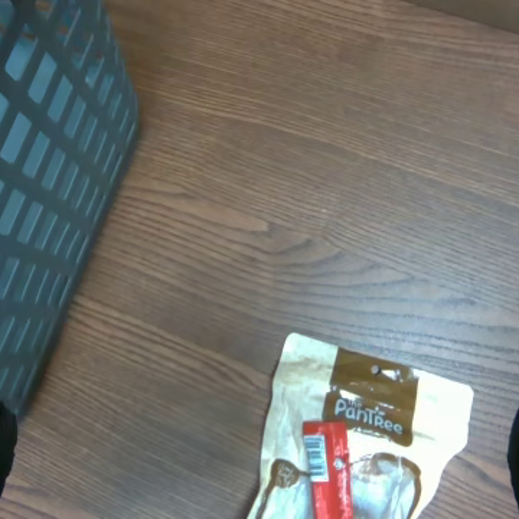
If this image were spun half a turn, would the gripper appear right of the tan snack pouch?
yes
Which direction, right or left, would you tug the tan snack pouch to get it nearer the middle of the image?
left
